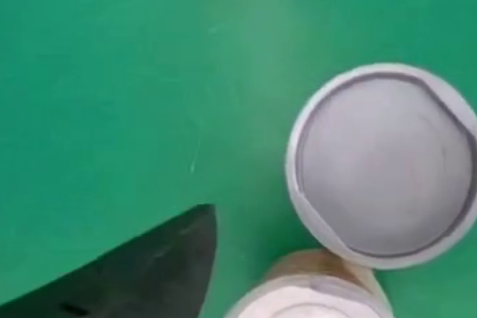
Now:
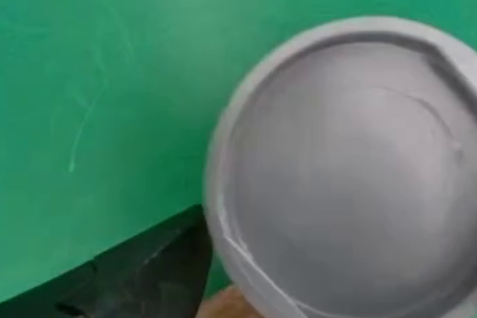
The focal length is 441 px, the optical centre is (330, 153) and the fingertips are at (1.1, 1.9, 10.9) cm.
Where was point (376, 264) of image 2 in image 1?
[393, 218]
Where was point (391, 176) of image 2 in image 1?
[404, 163]
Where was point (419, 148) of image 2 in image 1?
[418, 144]
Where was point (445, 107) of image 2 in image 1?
[437, 119]
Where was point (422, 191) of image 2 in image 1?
[420, 171]
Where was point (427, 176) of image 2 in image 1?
[423, 162]
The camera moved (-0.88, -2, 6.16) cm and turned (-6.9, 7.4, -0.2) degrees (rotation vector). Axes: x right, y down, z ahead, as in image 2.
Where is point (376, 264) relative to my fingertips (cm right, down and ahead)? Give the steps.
In image 1: (393, 218)
Lens distortion: small
Corrected for the turn = (393, 218) rotated by (6.9, -7.4, 0.2) degrees = (335, 164)
Parallax in y = 164 - 264 = -100 px
Pixels from centre = 164 - 153 = 11 px
Depth = (focal length * move down - pixels from centre * move ahead) / parallax = (441 * (-2) - 11 * 6.16) / (-100) = (-882 - 67.76) / (-100) = -949.76 / (-100) = 9.5 cm
Right of the camera = (x - centre x) * depth / focal length = (376 - 330) * 9.5 / 441 = 1.0 cm
Down from the camera = (y - centre y) * depth / focal length = (264 - 153) * 9.5 / 441 = 2.4 cm
Offset = (right, down, depth) - fingertips = (1.0, 2.4, 9.5) - (1.1, 1.9, 10.9) = (-0.1, 0.5, -1.4) cm
Between the fingers? yes
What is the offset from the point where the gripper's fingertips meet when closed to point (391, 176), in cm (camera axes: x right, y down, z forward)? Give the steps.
In image 1: (404, 163)
Lens distortion: small
Corrected for the turn = (404, 163) rotated by (6.9, -7.4, 0.2) degrees = (347, 110)
Parallax in y = 110 - 176 = -66 px
Pixels from centre = 110 - 153 = -43 px
Depth = (focal length * move down - pixels from centre * move ahead) / parallax = (441 * (-2) - (-43) * 6.16) / (-66) = (-882 - (-264.88)) / (-66) = -617.12 / (-66) = 9.4 cm
Right of the camera = (x - centre x) * depth / focal length = (391 - 330) * 9.4 / 441 = 1.3 cm
Down from the camera = (y - centre y) * depth / focal length = (176 - 153) * 9.4 / 441 = 0.5 cm
Offset = (right, down, depth) - fingertips = (1.3, 0.5, 9.4) - (1.1, 1.9, 10.9) = (0.2, -1.4, -1.5) cm
Between the fingers? no
